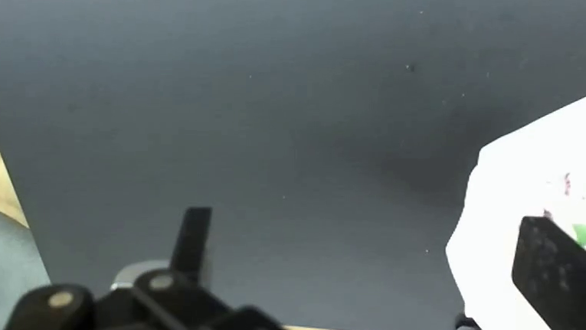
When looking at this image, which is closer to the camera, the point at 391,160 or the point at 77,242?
the point at 391,160

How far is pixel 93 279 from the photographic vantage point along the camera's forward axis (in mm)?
803

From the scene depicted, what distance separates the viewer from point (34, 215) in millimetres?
774

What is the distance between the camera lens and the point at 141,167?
0.684m

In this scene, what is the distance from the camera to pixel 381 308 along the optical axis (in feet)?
2.268

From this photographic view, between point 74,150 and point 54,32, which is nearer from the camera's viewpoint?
point 54,32

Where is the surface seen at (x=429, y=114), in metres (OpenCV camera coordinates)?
(0.134, -0.050, 0.563)

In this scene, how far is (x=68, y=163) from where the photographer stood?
712 mm

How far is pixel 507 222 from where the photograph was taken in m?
0.336

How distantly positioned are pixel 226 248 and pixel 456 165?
0.300 meters

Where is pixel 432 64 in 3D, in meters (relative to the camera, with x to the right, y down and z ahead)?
(0.131, -0.095, 0.539)

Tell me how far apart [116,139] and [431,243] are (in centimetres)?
38.9

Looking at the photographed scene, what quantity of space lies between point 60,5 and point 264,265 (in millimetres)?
388

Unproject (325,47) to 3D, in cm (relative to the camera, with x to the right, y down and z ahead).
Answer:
(3.1, -11.6, 55.8)

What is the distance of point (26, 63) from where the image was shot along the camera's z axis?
0.656 meters

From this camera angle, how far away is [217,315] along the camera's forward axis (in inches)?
3.89

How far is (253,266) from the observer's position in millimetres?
712

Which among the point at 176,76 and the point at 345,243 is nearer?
the point at 176,76

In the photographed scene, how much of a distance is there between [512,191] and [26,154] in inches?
24.24

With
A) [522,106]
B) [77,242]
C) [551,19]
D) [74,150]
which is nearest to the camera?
[551,19]

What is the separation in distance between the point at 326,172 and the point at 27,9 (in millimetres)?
386

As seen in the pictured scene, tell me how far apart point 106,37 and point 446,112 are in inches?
14.61

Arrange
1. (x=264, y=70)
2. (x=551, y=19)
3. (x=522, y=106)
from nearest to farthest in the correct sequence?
(x=551, y=19), (x=522, y=106), (x=264, y=70)
